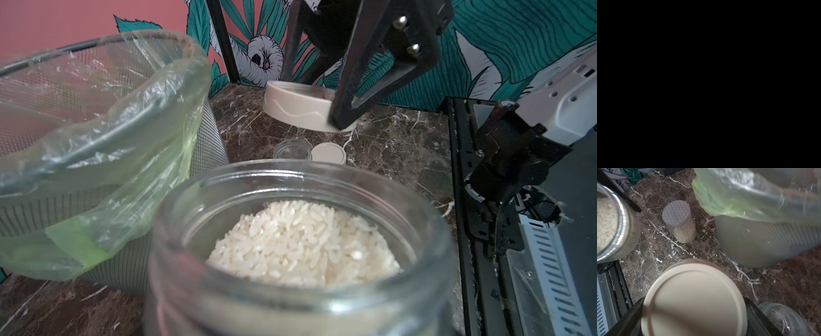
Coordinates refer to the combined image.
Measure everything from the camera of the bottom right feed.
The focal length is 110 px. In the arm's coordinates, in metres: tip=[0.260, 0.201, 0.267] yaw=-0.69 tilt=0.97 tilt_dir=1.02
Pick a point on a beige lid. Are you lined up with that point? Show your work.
Beige lid: at (693, 299)
Where the gripper would land if lowered vertically: (693, 303)
Error right in the image ≈ 0.003 m
Error up in the image ≈ 0.003 m
Image right, in the arm's axes = (cos(yaw), sin(yaw)) = (cos(-0.69), sin(-0.69)) = (0.771, -0.637)
Image up, in the arm's axes = (-sin(yaw), cos(yaw)) = (0.637, 0.771)
Move = error right * image right + error up * image up = 0.003 * (0.771, -0.637) + 0.003 * (0.637, 0.771) = (0.004, 0.000) m
New position = tip + move = (0.260, 0.201) + (0.004, 0.000) = (0.264, 0.201) m
Length of the move = sqrt(0.004^2 + 0.000^2) = 0.004 m
Lined up (within 0.02 m)? 0.004 < 0.02, so yes
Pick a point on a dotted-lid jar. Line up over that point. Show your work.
Dotted-lid jar: at (678, 218)
Where the gripper would land if lowered vertically: (693, 303)
Error right in the image ≈ -0.068 m
Error up in the image ≈ 0.192 m
Image right, in the arm's axes = (cos(yaw), sin(yaw)) = (cos(-0.69), sin(-0.69)) = (0.771, -0.637)
Image up, in the arm's axes = (-sin(yaw), cos(yaw)) = (0.637, 0.771)
Move = error right * image right + error up * image up = -0.068 * (0.771, -0.637) + 0.192 * (0.637, 0.771) = (0.070, 0.191) m
New position = tip + move = (0.260, 0.201) + (0.070, 0.191) = (0.330, 0.392) m
Length of the move = sqrt(0.070^2 + 0.191^2) = 0.203 m
Lined up to begin with (within 0.02 m)? 0.203 >= 0.02, so no
